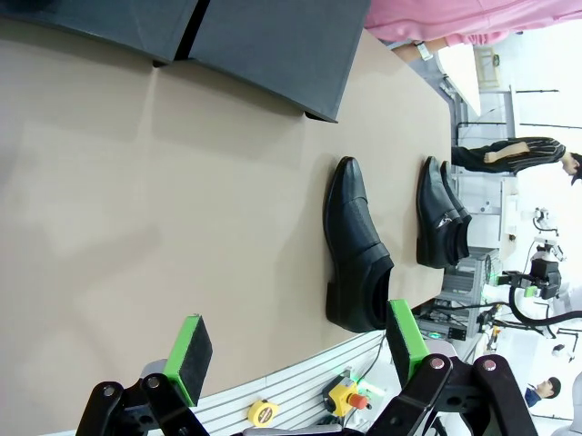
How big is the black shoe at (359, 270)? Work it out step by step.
Real size ~ 26.3 cm
Edge pixels: (356, 159), (361, 331)
Size in pixels = sqrt((361 - 356)**2 + (331 - 159)**2) = 172 px
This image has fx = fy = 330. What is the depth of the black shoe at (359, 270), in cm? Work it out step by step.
Distance = focal length * real size / size in pixels = 330 * 26.3 / 172 = 50.5 cm
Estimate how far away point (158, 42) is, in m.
0.227
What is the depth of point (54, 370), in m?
0.233
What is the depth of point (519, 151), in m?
2.573
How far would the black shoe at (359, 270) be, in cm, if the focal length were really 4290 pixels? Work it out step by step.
Distance = focal length * real size / size in pixels = 4290 * 26.3 / 172 = 656.0 cm
